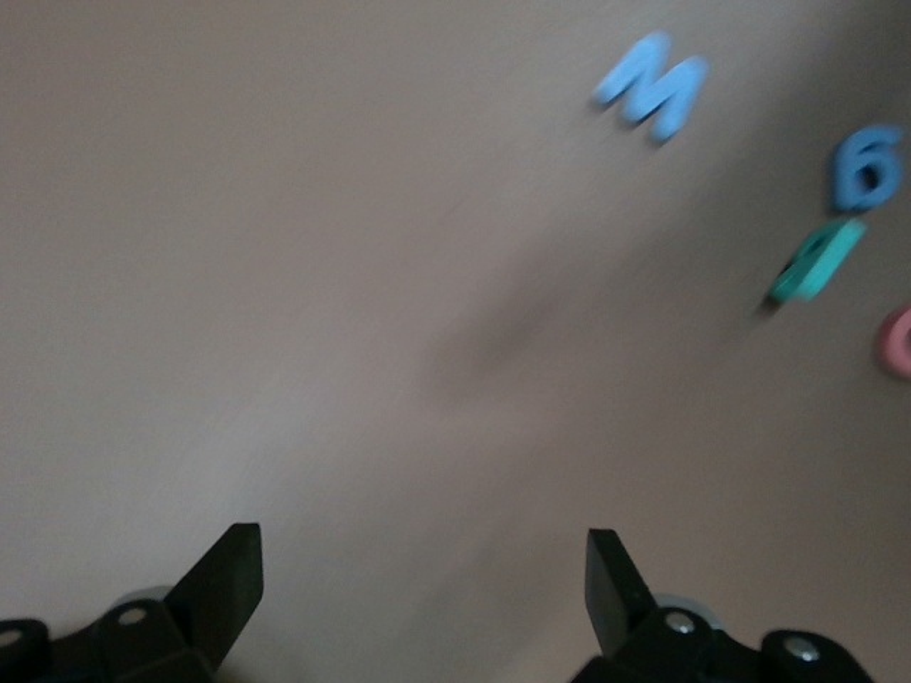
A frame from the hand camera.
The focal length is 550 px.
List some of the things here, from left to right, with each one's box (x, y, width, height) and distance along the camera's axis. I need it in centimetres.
light blue letter M: [594, 31, 115, 111]; 23.4 cm
teal green letter: [769, 219, 96, 84]; 22.5 cm

